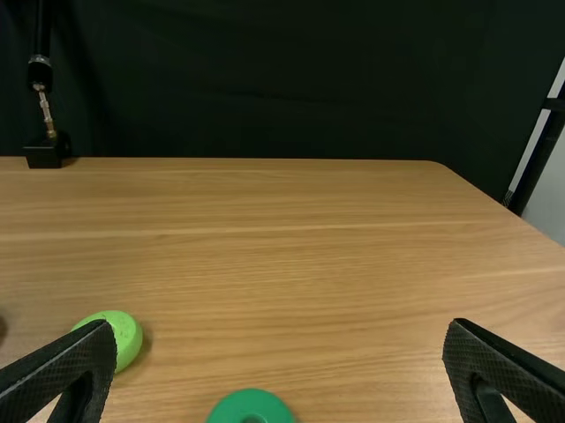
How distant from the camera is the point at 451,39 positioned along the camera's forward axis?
657 millimetres

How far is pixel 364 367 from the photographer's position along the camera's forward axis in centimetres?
26.8

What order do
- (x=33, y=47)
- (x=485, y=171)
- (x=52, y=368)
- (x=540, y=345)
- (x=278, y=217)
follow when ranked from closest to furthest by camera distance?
(x=52, y=368)
(x=540, y=345)
(x=278, y=217)
(x=33, y=47)
(x=485, y=171)

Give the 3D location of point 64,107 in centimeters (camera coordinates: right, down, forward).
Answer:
(-39.5, -19.7, 63.3)

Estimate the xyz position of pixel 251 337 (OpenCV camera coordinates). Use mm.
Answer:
(-21, 104, 286)

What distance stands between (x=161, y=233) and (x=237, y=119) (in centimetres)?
35.5

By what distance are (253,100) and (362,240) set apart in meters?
0.38

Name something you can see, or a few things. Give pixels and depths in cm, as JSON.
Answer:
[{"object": "slim metal-stemmed stand", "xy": [44, 152], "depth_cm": 51.7}]

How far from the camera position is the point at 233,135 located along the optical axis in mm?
697

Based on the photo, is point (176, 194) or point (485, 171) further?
point (485, 171)

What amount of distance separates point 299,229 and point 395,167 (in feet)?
0.98

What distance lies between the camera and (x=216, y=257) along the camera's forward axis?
37.2 cm

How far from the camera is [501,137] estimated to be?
0.77m

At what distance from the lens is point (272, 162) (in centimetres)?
61.3

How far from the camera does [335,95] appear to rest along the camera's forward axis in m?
0.68

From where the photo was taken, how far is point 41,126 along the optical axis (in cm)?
61.2

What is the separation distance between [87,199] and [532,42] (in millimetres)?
860
